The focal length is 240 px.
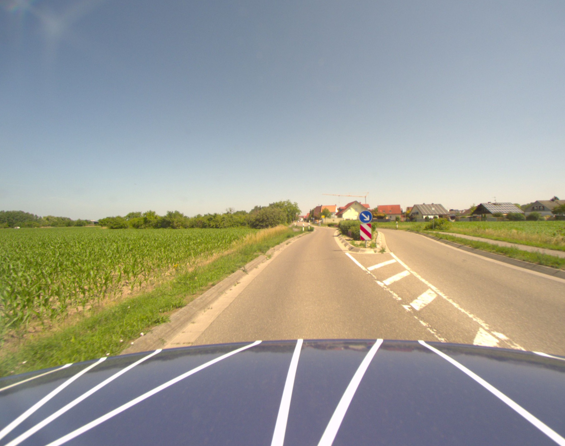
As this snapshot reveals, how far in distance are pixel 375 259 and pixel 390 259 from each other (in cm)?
56

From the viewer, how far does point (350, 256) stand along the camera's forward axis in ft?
32.9

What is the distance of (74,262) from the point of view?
11089 millimetres

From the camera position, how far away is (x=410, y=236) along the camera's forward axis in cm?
2018

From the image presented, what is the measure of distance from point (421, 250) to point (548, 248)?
616 cm

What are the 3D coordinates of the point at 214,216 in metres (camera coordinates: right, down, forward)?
(-22.13, -2.18, 80.77)

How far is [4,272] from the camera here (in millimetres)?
9203

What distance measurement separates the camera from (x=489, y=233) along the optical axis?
1865 cm

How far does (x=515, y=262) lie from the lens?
716 centimetres

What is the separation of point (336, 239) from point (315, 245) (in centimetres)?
424

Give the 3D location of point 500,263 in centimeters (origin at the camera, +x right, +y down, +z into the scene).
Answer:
(757, 139, 759)

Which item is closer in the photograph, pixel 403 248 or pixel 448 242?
pixel 403 248

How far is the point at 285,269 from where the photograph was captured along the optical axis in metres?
8.22

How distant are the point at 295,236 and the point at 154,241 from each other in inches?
508

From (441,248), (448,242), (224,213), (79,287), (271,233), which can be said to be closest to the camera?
(79,287)

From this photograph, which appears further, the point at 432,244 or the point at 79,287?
the point at 432,244

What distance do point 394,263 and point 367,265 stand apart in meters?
1.13

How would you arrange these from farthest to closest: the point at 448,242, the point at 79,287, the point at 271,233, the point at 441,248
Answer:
the point at 271,233, the point at 448,242, the point at 441,248, the point at 79,287

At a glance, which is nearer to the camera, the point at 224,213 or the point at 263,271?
the point at 263,271

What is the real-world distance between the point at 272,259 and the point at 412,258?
230 inches

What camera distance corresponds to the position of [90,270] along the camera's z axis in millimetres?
9451

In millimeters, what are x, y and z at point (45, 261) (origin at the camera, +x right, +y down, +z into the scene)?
(-11308, 1834, 12301)

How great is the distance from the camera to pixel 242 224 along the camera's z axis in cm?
7623
